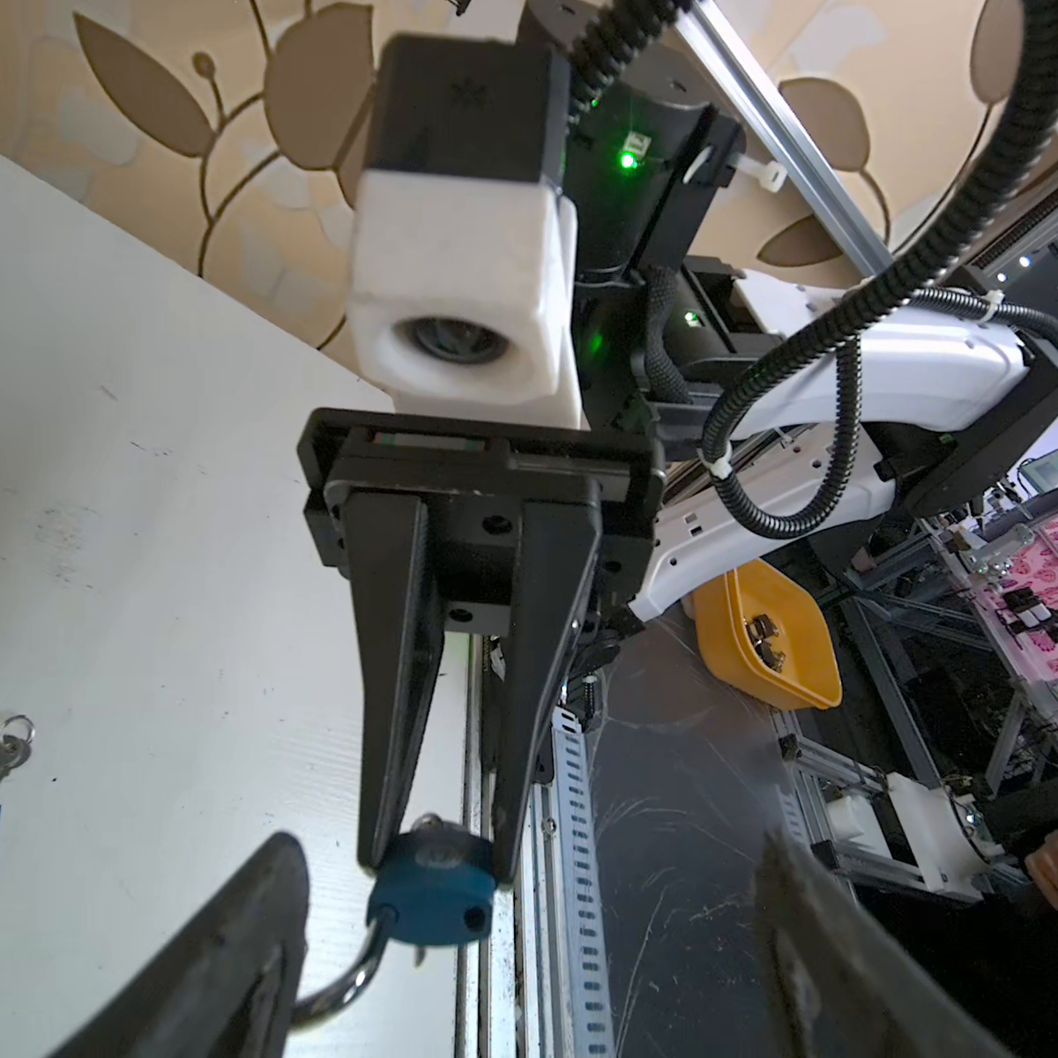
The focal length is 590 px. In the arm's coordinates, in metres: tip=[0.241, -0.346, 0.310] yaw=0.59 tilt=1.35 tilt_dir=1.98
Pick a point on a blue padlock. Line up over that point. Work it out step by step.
Blue padlock: at (433, 883)
Where the gripper would land: (399, 938)
Offset right in the image ≈ 0.001 m
Offset up in the image ≈ 0.007 m
Image right, in the arm's axes = (cos(yaw), sin(yaw)) = (cos(0.59), sin(0.59)) = (0.831, 0.556)
Image up, in the arm's axes = (-sin(yaw), cos(yaw)) = (-0.556, 0.831)
Move = offset right × image right + offset up × image up = 0.001 × (0.831, 0.556) + 0.007 × (-0.556, 0.831) = (-0.003, 0.006) m
Goal = tip + move = (0.241, -0.346) + (-0.003, 0.006) = (0.238, -0.340) m
Distance to move = √((-0.003)² + 0.006²) = 0.007 m
Already lined up (within 0.02 m)? 0.007 < 0.02, so yes
